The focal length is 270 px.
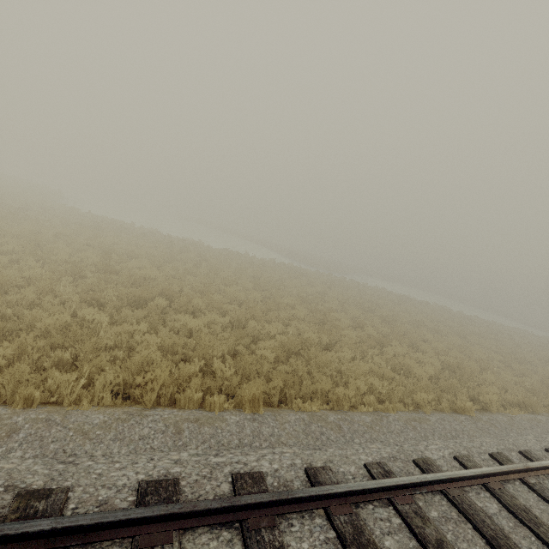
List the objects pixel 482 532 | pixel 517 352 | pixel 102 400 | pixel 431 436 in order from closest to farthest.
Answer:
pixel 482 532 → pixel 102 400 → pixel 431 436 → pixel 517 352

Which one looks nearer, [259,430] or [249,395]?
[259,430]

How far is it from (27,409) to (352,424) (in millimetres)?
5456

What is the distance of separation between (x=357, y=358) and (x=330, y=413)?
4.67 meters

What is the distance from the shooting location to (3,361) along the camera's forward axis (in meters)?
4.58

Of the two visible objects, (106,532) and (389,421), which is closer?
(106,532)

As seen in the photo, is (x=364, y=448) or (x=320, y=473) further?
(x=364, y=448)

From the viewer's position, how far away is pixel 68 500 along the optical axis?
108 inches

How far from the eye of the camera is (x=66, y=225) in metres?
17.8

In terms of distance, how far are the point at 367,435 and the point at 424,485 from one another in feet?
4.19

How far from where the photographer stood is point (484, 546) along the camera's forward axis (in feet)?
11.7

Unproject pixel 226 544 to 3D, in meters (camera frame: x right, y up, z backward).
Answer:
(-0.49, -2.72, -2.77)

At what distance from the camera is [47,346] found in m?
5.37

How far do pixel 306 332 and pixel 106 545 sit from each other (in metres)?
8.43

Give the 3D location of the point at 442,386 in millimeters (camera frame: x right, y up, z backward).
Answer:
(5584, -3728, -9141)

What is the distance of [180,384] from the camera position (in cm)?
560

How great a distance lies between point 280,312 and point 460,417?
7.13 meters

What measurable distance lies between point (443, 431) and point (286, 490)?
4610 millimetres

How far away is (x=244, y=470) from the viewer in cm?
364

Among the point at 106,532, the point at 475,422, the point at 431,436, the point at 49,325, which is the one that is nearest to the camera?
the point at 106,532

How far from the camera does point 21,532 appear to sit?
2244 mm
